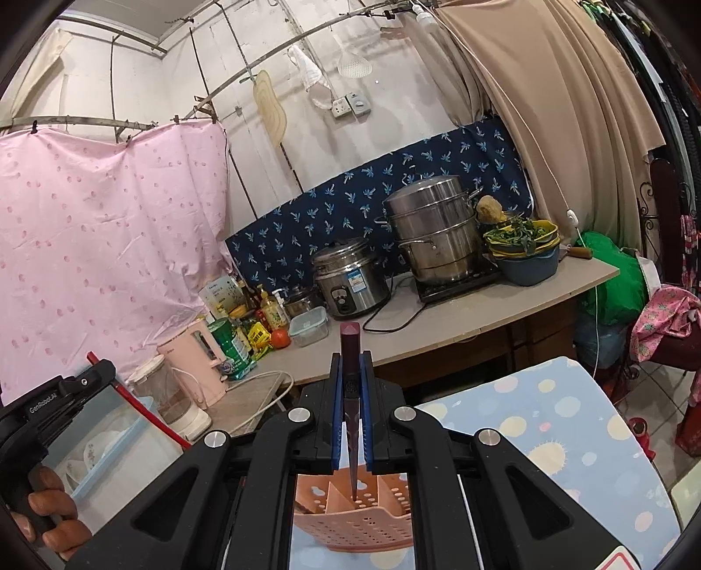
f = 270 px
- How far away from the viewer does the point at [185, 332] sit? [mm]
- about 690mm
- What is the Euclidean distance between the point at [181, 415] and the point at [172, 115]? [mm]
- about 1569mm
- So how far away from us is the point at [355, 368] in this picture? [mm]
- about 105mm
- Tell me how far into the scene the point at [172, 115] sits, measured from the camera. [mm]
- about 1060mm
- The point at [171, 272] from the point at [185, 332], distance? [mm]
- about 378mm
